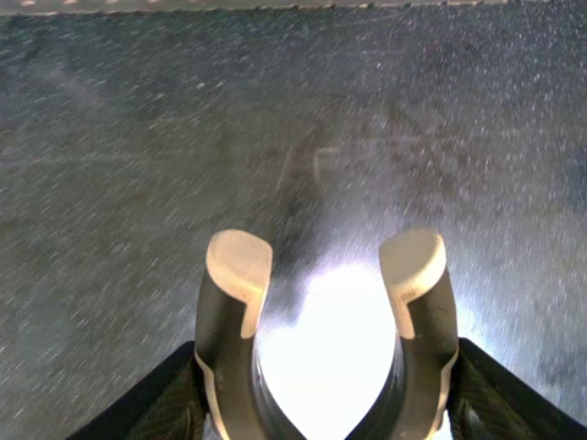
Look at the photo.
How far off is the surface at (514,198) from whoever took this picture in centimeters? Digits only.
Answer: 26.8
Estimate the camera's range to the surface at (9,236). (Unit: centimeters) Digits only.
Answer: 27.1
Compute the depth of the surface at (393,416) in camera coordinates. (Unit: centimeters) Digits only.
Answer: 9.0
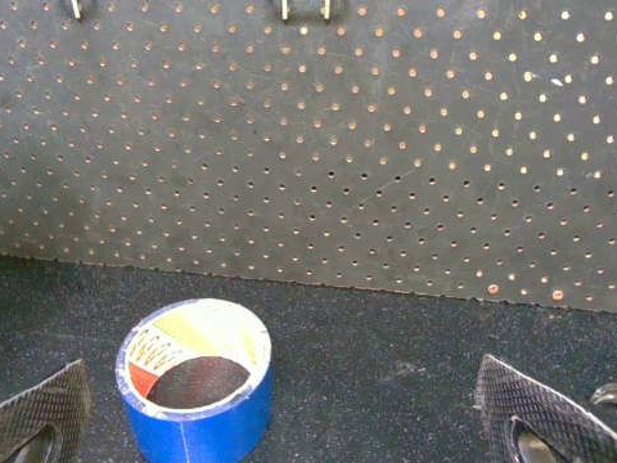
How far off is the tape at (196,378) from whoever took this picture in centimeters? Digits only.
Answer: 28.0
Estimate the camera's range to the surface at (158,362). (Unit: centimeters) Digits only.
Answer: 26.8
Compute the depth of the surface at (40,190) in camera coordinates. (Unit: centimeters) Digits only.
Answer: 36.4
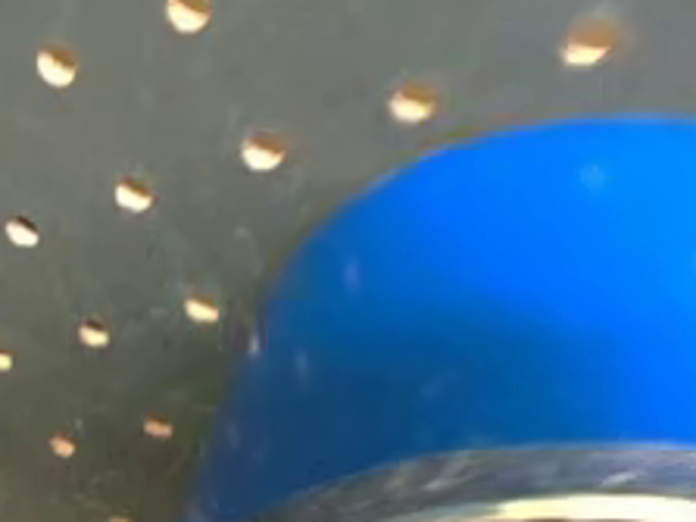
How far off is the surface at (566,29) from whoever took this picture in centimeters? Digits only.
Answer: 10.7
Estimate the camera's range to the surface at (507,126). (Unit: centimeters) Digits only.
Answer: 11.4
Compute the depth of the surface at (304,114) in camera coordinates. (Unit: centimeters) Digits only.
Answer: 11.8
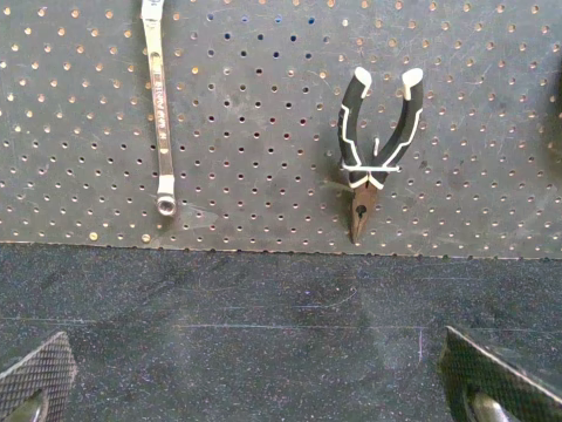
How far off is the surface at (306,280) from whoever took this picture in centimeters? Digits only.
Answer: 34.8
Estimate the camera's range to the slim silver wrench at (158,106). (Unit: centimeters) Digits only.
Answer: 30.3
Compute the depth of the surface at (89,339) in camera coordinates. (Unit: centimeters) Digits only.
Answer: 27.0
